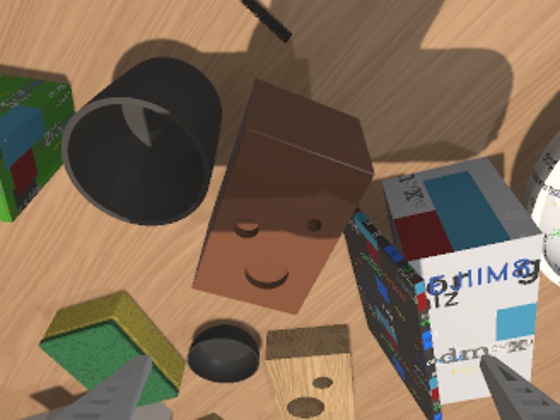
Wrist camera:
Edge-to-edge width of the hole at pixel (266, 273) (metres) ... 0.022 m
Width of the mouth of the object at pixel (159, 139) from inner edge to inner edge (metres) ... 0.053 m
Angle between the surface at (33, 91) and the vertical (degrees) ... 0 degrees
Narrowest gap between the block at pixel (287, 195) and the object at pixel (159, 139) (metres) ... 0.007 m
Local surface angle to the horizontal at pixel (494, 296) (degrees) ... 0 degrees
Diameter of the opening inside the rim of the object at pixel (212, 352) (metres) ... 0.050 m
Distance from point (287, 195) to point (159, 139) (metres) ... 0.087 m
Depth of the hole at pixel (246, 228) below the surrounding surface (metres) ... 0.006 m
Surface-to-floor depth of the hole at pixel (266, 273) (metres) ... 0.005 m
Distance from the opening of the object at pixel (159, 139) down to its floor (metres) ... 0.058 m
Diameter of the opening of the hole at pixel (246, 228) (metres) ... 0.012 m
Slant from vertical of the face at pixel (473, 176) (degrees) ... 0 degrees
